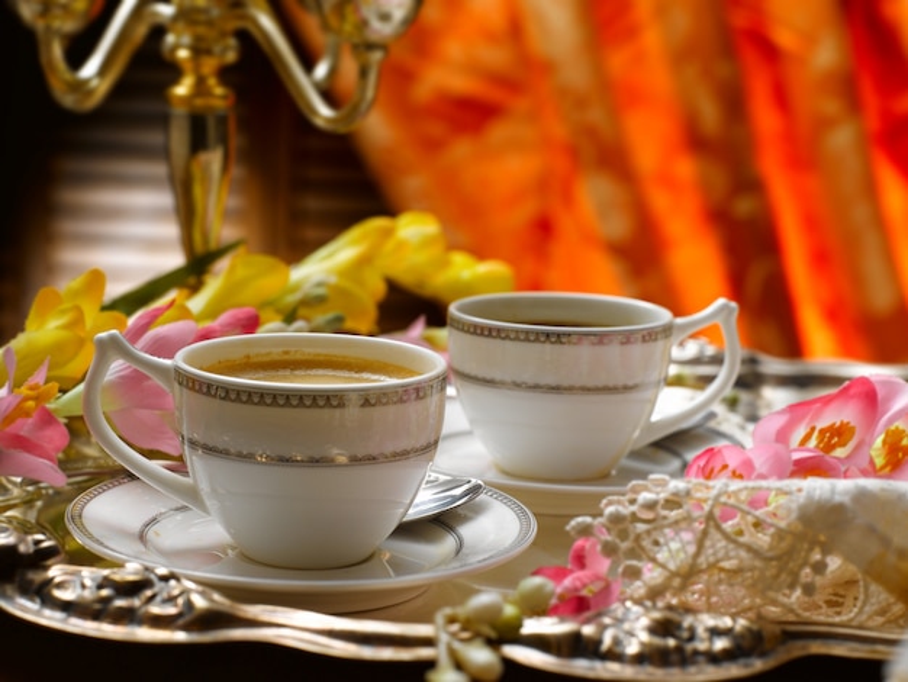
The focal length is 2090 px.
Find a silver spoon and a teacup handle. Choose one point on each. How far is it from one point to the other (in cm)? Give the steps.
Silver spoon: at (443, 495), depth ≈ 70.6 cm
Teacup handle: at (110, 437), depth ≈ 67.0 cm
Offset in the image plane ≈ 10.8 cm
Depth offset = 70.6 - 67.0 = 3.6 cm
Straight-line distance = sqrt(offset in the image plane^2 + depth offset^2) = sqrt(10.8^2 + 3.6^2) = 11.4 cm
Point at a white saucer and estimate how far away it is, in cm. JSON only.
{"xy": [340, 589], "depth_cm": 62.0}
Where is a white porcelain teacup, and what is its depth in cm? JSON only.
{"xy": [290, 437], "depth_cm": 62.6}
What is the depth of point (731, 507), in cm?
62.4
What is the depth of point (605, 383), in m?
0.753
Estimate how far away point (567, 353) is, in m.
0.747
